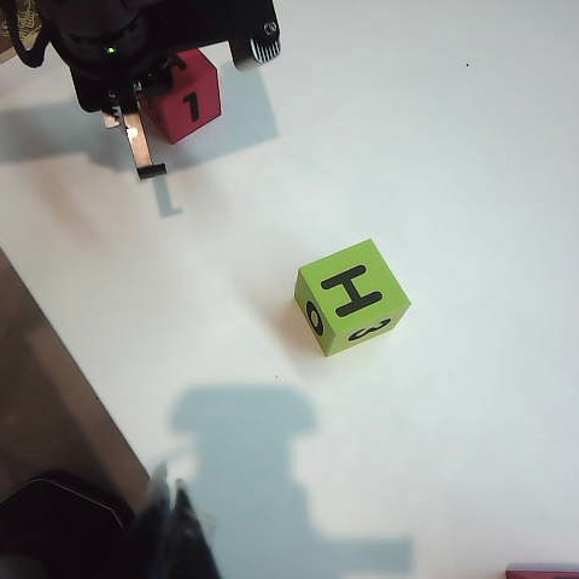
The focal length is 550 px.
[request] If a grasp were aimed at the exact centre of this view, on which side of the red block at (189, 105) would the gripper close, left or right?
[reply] right
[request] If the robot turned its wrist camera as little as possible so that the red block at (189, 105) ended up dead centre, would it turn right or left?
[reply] left
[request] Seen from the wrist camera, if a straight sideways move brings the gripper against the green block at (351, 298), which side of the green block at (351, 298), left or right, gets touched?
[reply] left
